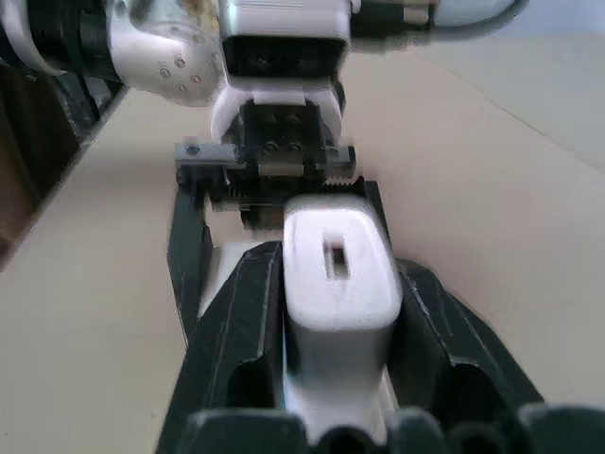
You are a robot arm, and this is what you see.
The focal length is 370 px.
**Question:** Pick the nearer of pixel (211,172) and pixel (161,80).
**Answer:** pixel (211,172)

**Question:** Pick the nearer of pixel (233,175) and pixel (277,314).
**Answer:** pixel (277,314)

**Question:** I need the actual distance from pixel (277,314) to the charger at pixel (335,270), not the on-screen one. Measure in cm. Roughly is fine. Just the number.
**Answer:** 2

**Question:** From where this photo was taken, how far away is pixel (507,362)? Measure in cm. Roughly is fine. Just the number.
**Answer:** 6

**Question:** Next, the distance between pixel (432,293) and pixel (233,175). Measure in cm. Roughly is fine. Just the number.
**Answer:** 11

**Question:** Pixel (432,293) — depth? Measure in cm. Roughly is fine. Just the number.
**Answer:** 7

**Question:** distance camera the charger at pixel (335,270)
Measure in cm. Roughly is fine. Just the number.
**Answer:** 8

